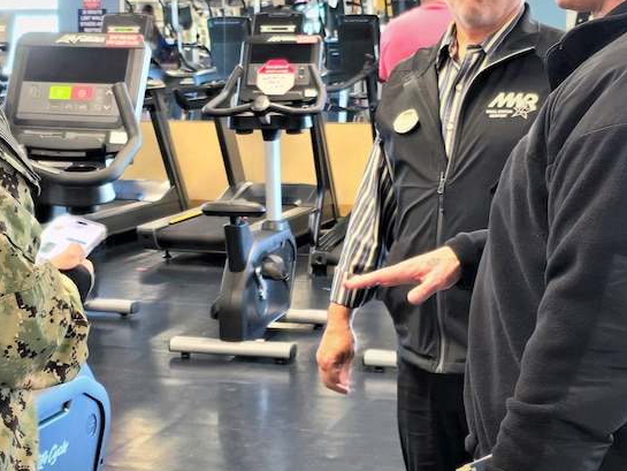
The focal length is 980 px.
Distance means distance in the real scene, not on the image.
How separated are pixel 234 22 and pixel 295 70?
3907 millimetres

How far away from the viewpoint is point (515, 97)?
6.76 feet

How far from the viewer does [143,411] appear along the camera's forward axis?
4.03 metres

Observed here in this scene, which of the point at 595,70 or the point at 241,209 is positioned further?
the point at 241,209

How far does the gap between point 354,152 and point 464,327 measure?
18.3ft

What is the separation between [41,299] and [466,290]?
107 cm

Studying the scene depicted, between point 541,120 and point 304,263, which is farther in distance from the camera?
point 304,263

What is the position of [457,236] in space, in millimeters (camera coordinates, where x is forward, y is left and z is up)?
(1831, -260, -1)

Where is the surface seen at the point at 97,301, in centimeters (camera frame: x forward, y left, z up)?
(546, 121, -37)

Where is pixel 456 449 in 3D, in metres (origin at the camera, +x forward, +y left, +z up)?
(2.16, -0.30, -0.45)

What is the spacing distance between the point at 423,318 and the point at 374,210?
314 mm

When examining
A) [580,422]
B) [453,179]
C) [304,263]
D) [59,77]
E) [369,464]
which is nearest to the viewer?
[580,422]

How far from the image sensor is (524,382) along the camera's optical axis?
3.99 feet

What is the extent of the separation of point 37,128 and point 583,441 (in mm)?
3407

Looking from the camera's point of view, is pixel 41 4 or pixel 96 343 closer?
pixel 96 343

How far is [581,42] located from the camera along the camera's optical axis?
1339 mm

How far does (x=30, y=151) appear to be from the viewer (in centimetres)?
412

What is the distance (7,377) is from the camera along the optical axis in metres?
1.18

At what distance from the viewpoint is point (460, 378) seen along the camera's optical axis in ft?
6.94

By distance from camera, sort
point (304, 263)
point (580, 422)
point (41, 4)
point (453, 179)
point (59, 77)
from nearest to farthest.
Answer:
point (580, 422) → point (453, 179) → point (59, 77) → point (304, 263) → point (41, 4)

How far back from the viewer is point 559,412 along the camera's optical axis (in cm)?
118

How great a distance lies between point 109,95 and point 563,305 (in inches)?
129

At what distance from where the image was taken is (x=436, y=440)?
7.08 ft
